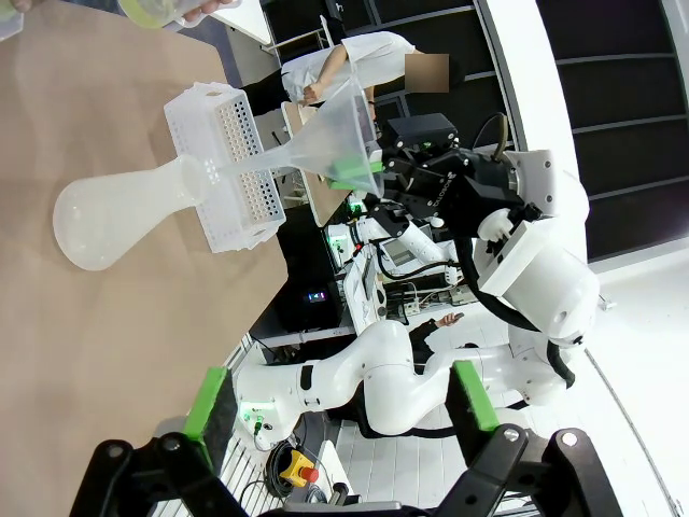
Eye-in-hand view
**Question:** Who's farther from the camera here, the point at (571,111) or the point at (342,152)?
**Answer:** the point at (571,111)

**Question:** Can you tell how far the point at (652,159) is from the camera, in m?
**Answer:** 3.64 meters

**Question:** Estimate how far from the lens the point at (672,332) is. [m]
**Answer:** 2.83 meters

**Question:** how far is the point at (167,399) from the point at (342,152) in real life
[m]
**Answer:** 0.38 meters

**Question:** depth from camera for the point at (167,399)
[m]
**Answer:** 0.44 meters

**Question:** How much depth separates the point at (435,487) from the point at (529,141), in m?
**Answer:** 1.50 meters

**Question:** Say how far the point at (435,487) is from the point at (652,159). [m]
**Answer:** 4.50 meters

